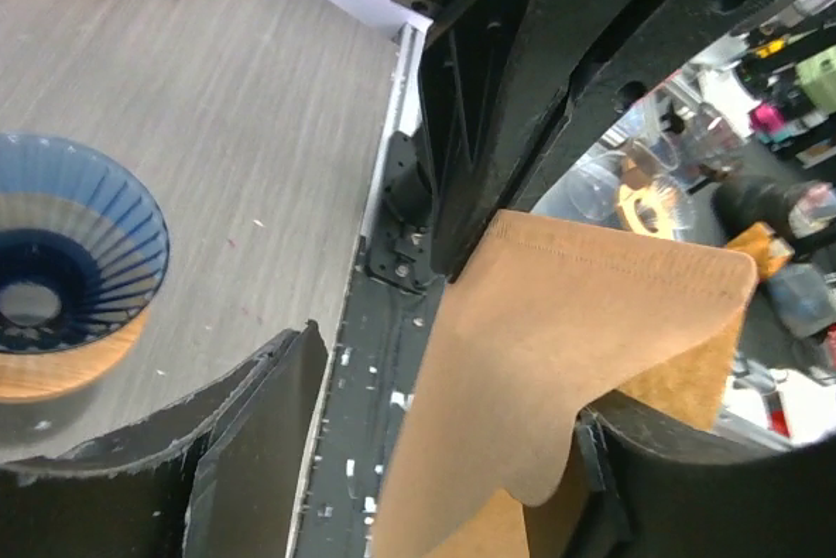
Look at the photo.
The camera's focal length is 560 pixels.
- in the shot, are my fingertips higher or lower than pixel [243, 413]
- Higher.
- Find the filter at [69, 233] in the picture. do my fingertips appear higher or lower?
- Lower.
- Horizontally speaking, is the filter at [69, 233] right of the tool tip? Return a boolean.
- False
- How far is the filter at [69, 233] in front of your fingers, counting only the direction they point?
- 99 millimeters.
